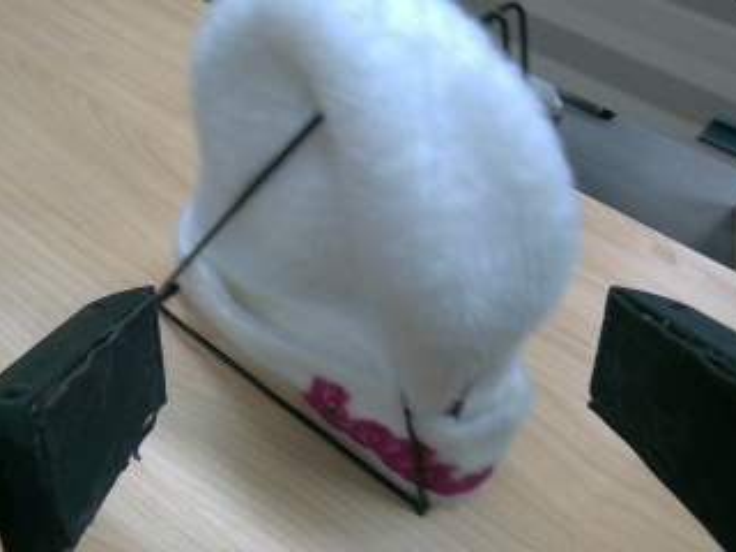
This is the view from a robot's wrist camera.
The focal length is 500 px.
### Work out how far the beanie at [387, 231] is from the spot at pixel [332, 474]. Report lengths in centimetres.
about 16.1 centimetres

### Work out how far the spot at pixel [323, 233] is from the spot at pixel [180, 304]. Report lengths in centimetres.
about 15.1 centimetres

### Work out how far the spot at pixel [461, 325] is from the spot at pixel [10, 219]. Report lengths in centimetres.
about 30.5 centimetres

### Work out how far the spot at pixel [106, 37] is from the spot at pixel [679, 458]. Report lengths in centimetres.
about 56.2 centimetres

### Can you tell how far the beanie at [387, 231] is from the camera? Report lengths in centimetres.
about 13.9 centimetres

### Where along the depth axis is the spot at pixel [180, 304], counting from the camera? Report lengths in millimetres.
about 294 millimetres

